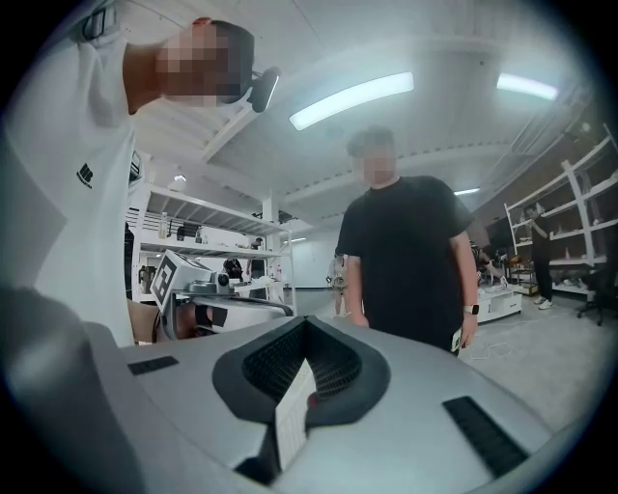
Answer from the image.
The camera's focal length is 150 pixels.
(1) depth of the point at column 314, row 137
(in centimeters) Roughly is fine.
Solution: 186 cm or so.
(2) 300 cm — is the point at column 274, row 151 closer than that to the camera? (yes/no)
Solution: Yes
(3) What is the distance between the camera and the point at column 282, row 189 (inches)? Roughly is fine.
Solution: 127 in from the camera.
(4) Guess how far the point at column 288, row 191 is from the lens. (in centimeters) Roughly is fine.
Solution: The point at column 288, row 191 sits about 335 cm away.
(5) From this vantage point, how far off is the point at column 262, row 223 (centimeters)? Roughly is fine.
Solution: About 205 cm.
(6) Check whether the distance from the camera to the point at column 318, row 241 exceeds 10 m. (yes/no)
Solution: No
